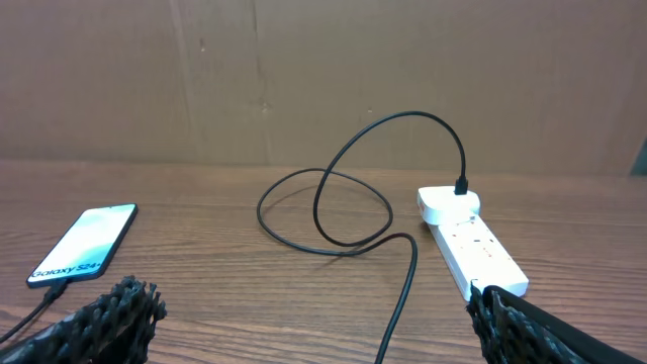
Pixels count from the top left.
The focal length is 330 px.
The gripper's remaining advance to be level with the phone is 0.267 metres.
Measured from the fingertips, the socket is 0.318 metres away.
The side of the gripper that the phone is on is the left.
